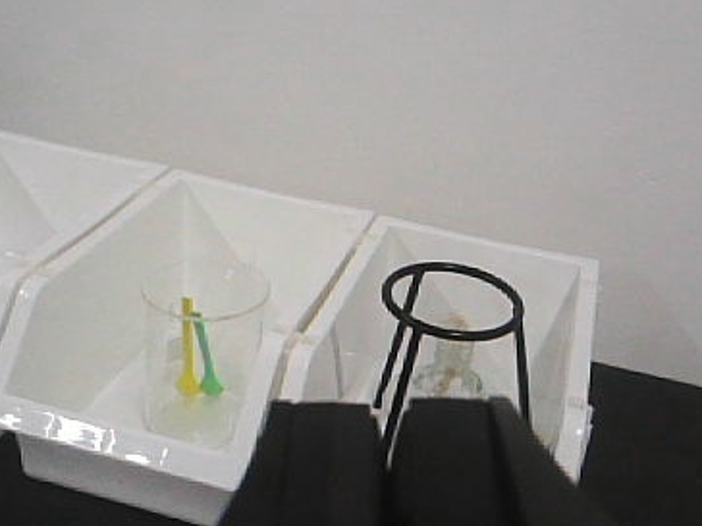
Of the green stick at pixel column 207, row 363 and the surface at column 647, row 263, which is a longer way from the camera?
the surface at column 647, row 263

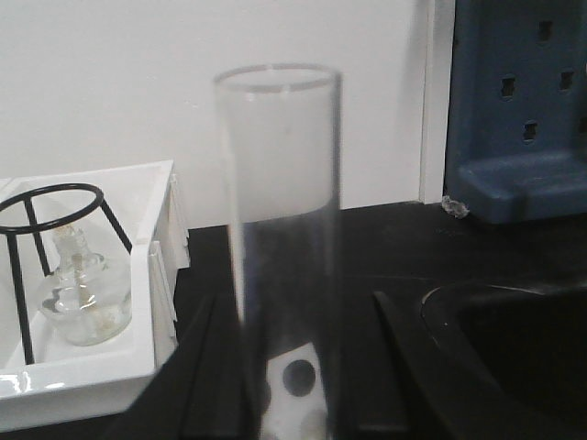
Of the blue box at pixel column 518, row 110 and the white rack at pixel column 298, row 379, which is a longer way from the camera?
the blue box

